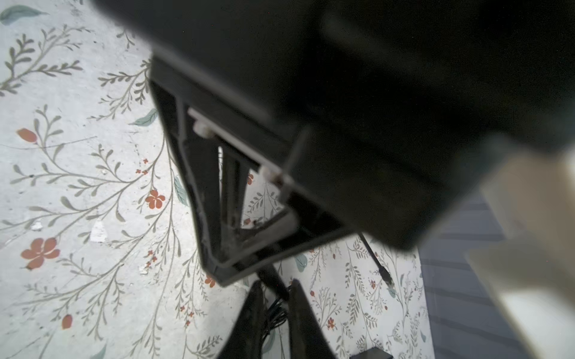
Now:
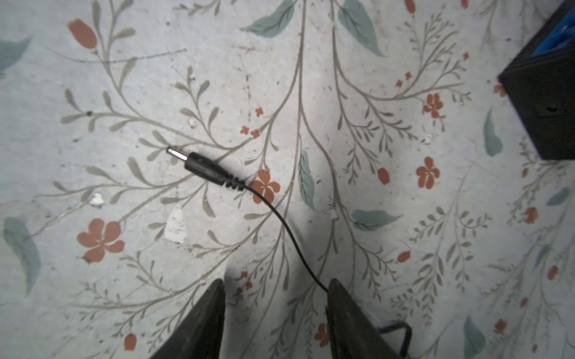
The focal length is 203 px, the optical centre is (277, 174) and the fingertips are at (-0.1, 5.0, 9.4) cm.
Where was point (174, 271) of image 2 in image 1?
[99, 261]
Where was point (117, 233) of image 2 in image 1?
[54, 244]
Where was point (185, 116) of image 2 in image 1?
[99, 169]
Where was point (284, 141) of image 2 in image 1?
[163, 173]
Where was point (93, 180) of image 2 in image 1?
[34, 214]
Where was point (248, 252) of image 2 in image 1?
[150, 238]
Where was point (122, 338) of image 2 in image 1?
[60, 320]
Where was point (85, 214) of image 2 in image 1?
[28, 237]
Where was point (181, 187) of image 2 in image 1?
[100, 208]
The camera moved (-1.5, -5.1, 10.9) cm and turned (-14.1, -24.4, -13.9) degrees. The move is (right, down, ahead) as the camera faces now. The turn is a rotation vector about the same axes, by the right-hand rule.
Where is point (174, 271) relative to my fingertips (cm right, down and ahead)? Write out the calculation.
Same point in image 1: (99, 261)
Lens distortion: small
With the camera's turn undone = (99, 261) rotated by (14.1, 24.4, 13.9) degrees = (213, 170)
Parallax in y = 170 - 271 = -101 px
Pixels from centre = 170 - 174 = -4 px
Depth = (focal length * move down - pixels from centre * move ahead) / parallax = (203 * (-5.1) - (-4) * 10.9) / (-101) = (-1035.3 - (-43.6)) / (-101) = -991.7 / (-101) = 9.8 cm
Right of the camera ~ -5.0 cm
Down from the camera ~ 4.4 cm
From the fingertips = (right, down, depth) - fingertips = (-5.0, 4.4, 9.8) - (-0.1, 5.0, 9.4) = (-4.9, -0.6, 0.4) cm
Would the fingertips close on that exact spot? maybe
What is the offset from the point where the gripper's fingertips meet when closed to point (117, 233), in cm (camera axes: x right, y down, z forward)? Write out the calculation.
Same point in image 1: (54, 244)
Lens distortion: small
With the camera's turn undone = (54, 244) rotated by (14.1, 24.4, 13.9) degrees = (190, 149)
Parallax in y = 149 - 233 = -84 px
Pixels from centre = 149 - 174 = -25 px
Depth = (focal length * move down - pixels from centre * move ahead) / parallax = (203 * (-5.1) - (-25) * 10.9) / (-84) = (-1035.3 - (-272.5)) / (-84) = -762.8 / (-84) = 9.1 cm
Right of the camera ~ -7.2 cm
Down from the camera ~ 2.5 cm
From the fingertips = (right, down, depth) - fingertips = (-7.2, 2.5, 9.1) - (-0.1, 5.0, 9.4) = (-7.1, -2.5, -0.3) cm
Would the fingertips close on that exact spot? no
